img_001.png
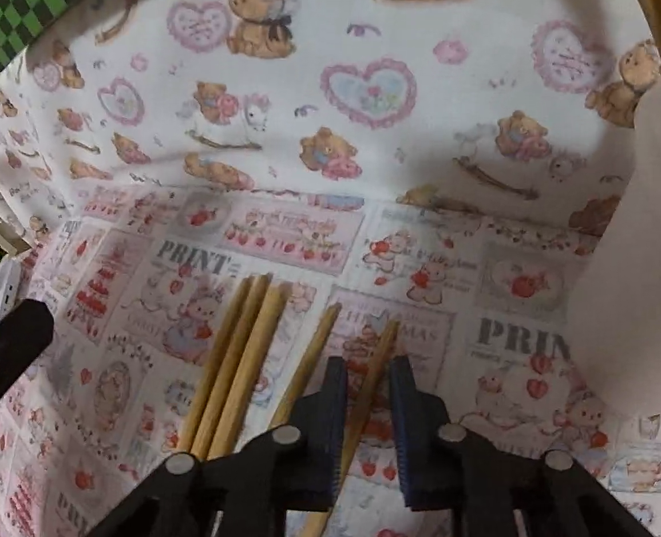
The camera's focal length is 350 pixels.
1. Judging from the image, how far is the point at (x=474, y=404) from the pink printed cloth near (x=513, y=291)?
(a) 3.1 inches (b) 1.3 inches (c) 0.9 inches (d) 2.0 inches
d
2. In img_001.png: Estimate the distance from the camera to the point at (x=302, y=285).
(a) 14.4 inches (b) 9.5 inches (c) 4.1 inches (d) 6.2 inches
d
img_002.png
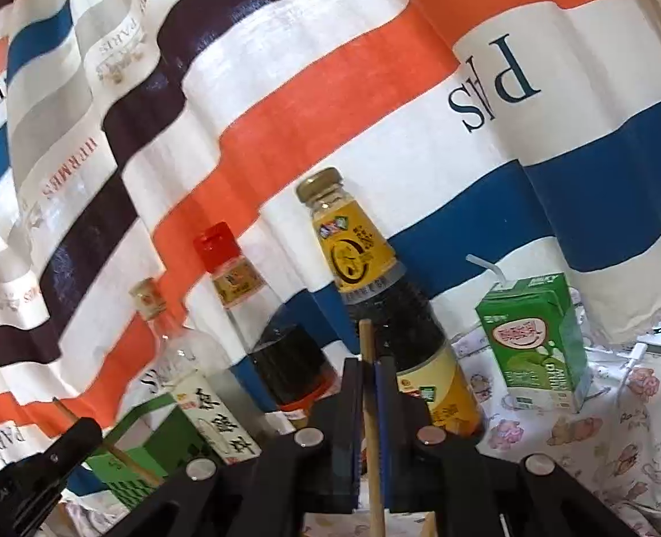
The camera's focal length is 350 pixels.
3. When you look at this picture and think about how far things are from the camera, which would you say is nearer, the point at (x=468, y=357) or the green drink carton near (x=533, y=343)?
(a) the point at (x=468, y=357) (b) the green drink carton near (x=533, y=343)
b
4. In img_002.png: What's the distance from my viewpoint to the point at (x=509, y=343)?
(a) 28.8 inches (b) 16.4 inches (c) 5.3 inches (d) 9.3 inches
d
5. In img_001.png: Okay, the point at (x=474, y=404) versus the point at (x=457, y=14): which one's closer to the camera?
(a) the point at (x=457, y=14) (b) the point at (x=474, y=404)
a
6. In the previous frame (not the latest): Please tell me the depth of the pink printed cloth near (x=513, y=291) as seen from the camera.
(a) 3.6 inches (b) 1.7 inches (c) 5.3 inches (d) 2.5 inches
c
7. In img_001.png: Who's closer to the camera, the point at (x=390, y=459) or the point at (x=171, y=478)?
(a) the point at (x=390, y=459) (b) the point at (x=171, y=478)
b
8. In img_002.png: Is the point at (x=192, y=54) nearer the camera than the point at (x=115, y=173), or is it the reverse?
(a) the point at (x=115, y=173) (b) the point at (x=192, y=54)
b
